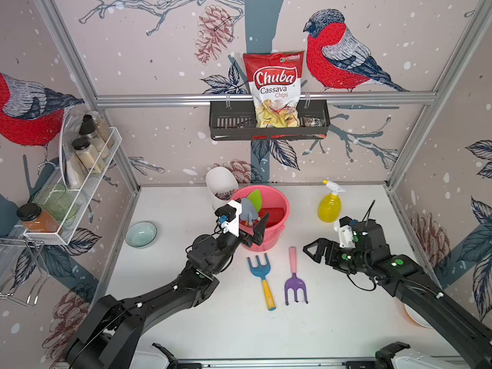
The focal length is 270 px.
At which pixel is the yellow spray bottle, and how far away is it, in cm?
(329, 207), 111.3 cm
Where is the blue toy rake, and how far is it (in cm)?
(262, 271), 93.6 cm
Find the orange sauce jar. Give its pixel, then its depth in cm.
(43, 222), 62.3 cm
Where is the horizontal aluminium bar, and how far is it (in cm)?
(208, 101), 92.5 cm
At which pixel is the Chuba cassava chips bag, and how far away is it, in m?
(275, 80), 0.818 m
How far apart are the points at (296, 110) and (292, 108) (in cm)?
1.8
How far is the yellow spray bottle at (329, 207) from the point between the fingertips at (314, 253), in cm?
35.9
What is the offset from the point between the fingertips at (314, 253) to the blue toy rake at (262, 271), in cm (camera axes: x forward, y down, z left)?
12.7, 8.6, 15.1
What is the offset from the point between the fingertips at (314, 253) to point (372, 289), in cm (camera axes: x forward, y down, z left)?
-15.5, 6.1, -10.4
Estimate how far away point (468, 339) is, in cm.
43.7
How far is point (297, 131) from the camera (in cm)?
90.4
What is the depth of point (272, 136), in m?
0.918
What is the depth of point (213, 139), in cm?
92.0
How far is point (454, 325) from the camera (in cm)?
46.0
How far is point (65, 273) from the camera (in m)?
0.830
